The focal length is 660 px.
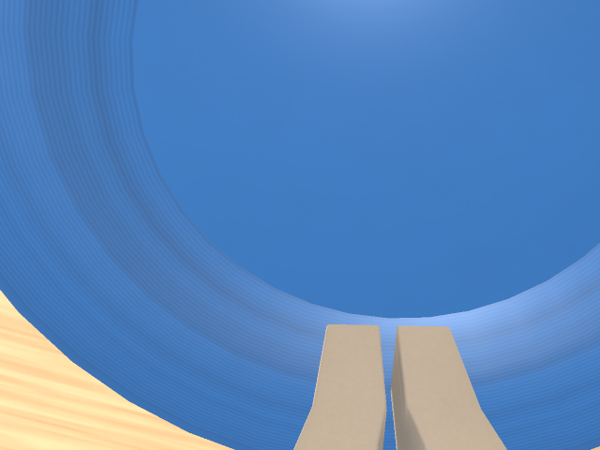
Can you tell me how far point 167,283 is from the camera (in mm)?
193

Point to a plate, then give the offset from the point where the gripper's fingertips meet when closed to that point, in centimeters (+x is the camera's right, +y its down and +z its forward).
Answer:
[350,197], offset (-0.2, -3.2, 6.1)

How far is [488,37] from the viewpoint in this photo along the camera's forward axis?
155 millimetres

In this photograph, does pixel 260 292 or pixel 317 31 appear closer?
pixel 317 31

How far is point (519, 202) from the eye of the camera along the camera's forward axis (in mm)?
176

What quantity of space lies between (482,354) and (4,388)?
163 millimetres

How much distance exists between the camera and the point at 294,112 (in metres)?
0.169

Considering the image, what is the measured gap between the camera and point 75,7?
6.16 inches

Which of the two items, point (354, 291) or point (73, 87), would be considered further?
point (354, 291)

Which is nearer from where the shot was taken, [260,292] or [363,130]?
[363,130]

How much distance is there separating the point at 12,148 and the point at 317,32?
8.2 centimetres

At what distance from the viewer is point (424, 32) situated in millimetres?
156

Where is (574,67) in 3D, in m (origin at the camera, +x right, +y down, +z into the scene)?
(0.066, -0.038, 0.157)

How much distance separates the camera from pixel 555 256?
184 mm

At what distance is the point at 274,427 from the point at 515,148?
112mm

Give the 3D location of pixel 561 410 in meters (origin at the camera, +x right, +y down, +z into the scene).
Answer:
(0.079, 0.056, 0.196)

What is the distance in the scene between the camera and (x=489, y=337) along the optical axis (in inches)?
7.72

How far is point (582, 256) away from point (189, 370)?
120 mm
